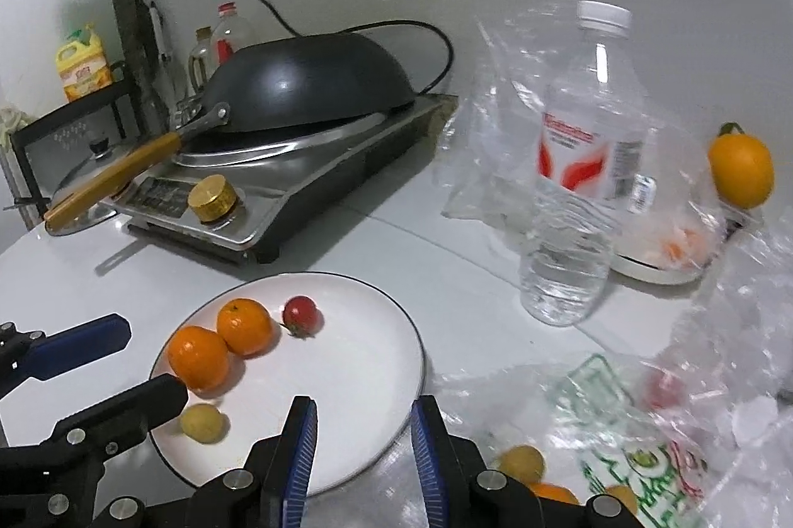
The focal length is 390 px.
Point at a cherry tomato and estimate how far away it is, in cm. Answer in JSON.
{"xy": [300, 314], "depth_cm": 26.5}
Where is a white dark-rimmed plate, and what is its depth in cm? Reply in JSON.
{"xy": [381, 333], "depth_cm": 25.5}
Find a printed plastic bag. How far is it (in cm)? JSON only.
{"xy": [652, 459], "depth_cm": 17.6}
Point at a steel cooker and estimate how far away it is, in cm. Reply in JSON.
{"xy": [268, 195], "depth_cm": 30.3}
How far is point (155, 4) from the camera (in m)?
0.707
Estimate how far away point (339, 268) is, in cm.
34.7
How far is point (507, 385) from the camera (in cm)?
20.8
